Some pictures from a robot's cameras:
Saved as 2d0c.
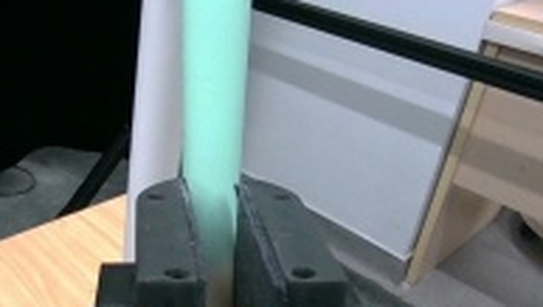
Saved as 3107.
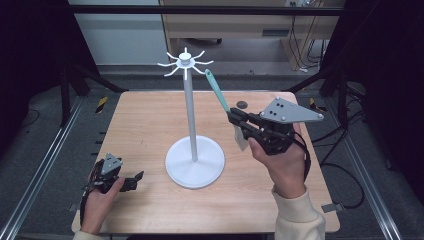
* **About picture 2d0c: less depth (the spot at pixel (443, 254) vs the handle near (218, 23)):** The handle near (218, 23).
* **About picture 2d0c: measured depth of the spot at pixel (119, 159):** 1.73 m.
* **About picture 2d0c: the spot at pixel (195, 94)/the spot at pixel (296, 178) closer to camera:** The spot at pixel (195, 94).
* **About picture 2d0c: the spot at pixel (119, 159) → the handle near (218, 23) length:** 1.69 m.
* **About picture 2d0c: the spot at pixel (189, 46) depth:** 0.10 m.
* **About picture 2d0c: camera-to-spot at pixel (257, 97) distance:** 1.86 m.
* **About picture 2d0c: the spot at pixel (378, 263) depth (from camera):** 1.74 m.
